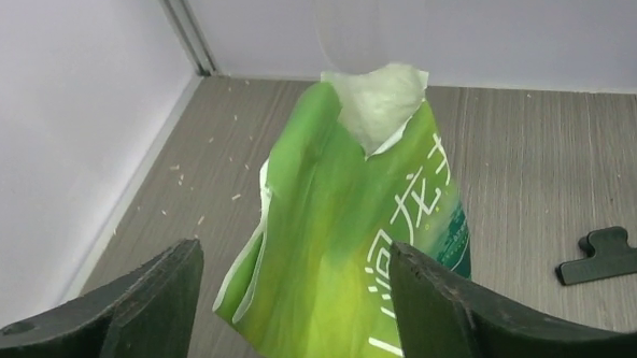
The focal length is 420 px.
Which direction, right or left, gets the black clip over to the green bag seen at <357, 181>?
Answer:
Left.
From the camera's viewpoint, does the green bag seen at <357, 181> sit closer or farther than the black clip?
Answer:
Closer.
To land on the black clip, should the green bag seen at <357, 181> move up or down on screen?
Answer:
Down.
